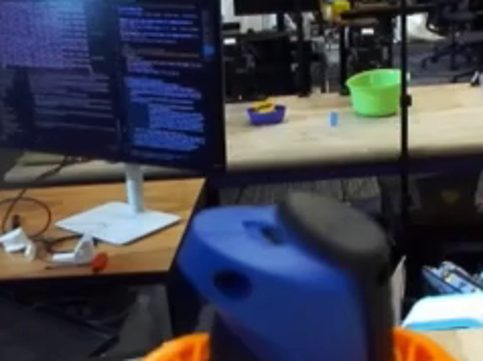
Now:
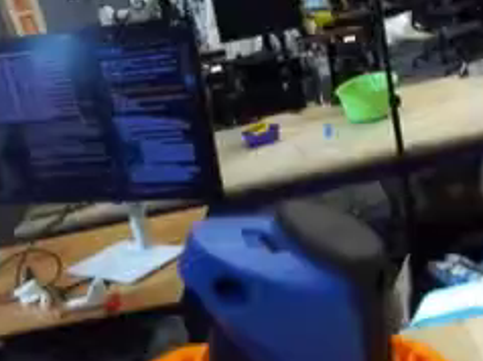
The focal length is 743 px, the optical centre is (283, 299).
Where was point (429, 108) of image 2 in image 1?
[437, 112]
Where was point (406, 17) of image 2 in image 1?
[422, 17]
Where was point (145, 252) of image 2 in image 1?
[137, 216]
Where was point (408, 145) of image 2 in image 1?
[413, 146]
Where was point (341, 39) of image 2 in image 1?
[359, 30]
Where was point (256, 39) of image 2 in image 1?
[270, 17]
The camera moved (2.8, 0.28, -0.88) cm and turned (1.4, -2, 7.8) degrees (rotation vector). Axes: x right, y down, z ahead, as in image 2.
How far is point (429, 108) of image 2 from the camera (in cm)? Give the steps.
Match in image 1: (437, 112)
Lens distortion: small
Without the rotation = (437, 112) rotated by (-1.4, 2, -7.8) degrees = (437, 109)
Parallax in x = 437 - 429 = 8 px, too small to triangulate
Depth: about 245.6 cm
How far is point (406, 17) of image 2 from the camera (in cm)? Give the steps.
Match in image 1: (422, 17)
Lens distortion: small
Without the rotation = (422, 17) rotated by (-1.4, 2, -7.8) degrees = (409, 18)
Parallax in x = 409 - 406 = 3 px, too small to triangulate
Depth: about 520.9 cm
